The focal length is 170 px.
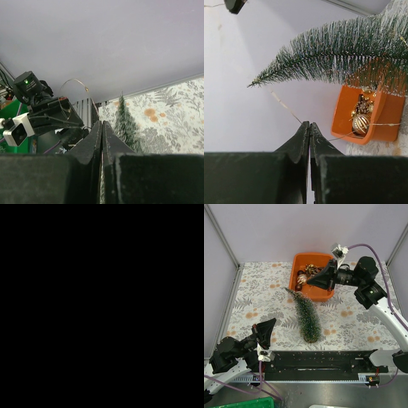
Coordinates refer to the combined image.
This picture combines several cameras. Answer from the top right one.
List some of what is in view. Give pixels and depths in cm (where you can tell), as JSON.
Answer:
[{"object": "striped gold ball", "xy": [361, 123], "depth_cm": 58.5}, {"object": "thin wire light string", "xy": [283, 104]}, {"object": "tray", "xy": [345, 110], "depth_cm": 78.9}]

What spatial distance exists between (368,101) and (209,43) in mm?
779

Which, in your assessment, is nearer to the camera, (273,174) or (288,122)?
(273,174)

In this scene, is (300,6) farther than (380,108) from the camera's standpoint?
Yes

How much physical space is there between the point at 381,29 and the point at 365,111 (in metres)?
0.47

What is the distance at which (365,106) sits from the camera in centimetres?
64.7

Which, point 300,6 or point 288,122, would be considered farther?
point 300,6

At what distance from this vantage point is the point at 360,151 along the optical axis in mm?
661

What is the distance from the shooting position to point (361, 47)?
22.7 cm

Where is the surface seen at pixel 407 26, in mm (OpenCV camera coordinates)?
(134, -100, 213)

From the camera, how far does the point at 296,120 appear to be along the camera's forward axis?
795 millimetres

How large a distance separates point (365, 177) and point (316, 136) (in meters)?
0.07

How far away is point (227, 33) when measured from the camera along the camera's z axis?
81.5cm

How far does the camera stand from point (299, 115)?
803mm

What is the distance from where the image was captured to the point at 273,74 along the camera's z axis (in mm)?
248

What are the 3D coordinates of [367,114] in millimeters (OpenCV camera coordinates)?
(245, 50, 652)

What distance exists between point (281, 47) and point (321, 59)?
25.97 inches

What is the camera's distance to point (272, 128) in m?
0.77
